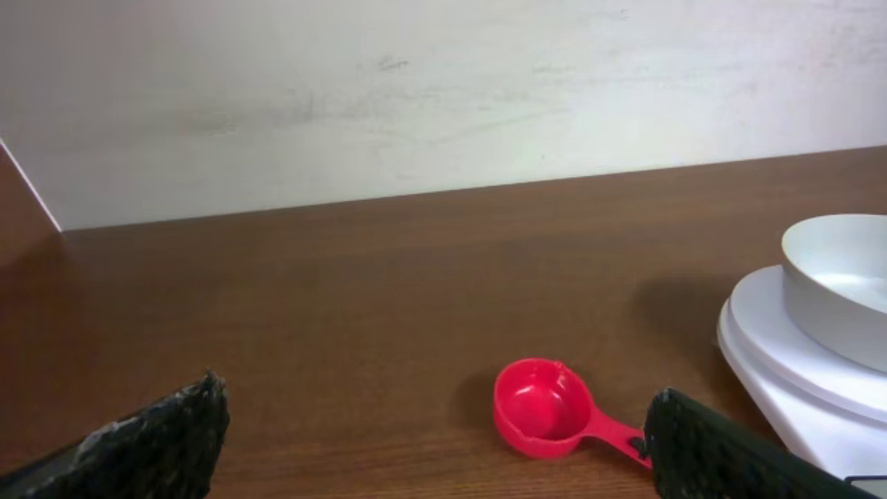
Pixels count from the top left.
<question>From the TCP, which is closer: the scoop at (546,413) or the scale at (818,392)? Format: JSON</question>
<answer>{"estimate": "scoop"}</answer>
